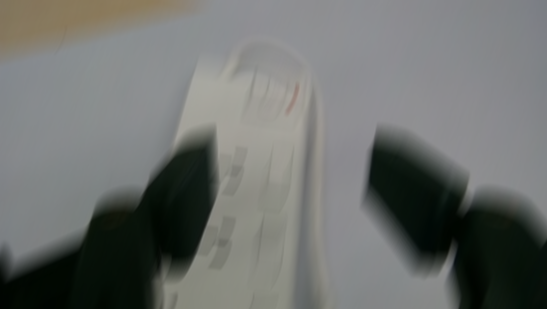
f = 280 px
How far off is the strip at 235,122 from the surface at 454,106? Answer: Approximately 193 mm.
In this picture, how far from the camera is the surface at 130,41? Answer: Approximately 234 mm.
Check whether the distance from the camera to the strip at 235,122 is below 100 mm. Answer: No.
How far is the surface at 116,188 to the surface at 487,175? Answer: Approximately 278 mm.
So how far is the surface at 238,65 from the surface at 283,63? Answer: Approximately 38 mm.
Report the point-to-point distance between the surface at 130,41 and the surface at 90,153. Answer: Approximately 102 mm.
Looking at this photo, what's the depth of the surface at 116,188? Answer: Approximately 189 mm.
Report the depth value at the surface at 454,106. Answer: Approximately 243 mm.
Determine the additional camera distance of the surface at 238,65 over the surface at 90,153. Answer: Approximately 39 mm.
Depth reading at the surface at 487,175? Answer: Approximately 221 mm.
